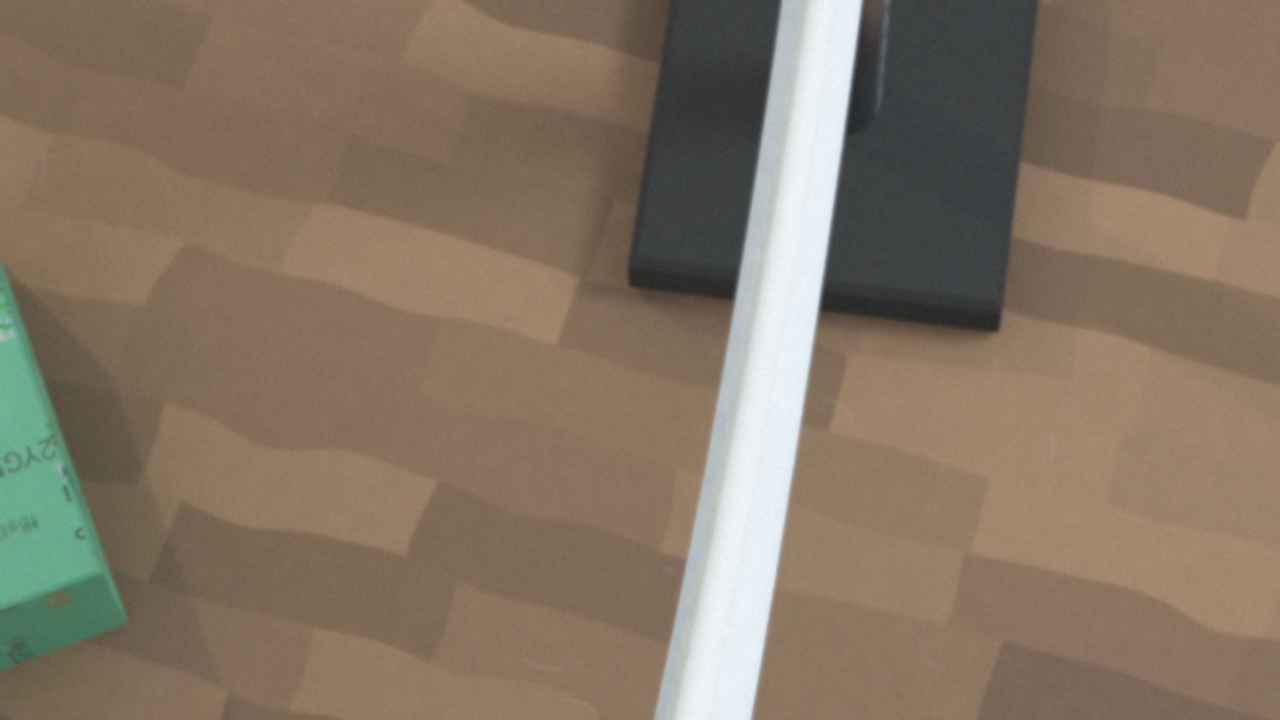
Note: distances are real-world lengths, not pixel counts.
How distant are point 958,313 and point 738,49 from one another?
80mm

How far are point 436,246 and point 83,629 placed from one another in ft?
0.390

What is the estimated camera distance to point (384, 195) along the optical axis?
793 mm

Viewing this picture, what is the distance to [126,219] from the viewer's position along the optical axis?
79.2cm

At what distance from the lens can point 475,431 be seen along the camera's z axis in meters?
0.770

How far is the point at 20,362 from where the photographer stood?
741 millimetres

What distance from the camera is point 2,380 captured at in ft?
2.426

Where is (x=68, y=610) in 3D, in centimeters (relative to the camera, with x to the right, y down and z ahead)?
(-12.1, 5.3, 73.4)

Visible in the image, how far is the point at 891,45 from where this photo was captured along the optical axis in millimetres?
788

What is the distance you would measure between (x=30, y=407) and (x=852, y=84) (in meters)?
0.191

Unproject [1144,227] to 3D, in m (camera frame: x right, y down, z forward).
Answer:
(0.114, -0.030, 0.785)

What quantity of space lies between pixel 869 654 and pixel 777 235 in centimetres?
20.8

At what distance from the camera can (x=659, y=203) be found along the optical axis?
0.774 m

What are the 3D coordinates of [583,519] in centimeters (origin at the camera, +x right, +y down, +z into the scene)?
(-1.2, 3.5, 76.1)

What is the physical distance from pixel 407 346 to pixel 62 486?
90mm

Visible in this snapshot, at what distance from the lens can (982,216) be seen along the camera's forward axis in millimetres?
771

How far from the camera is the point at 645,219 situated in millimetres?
772

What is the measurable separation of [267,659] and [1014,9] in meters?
0.224
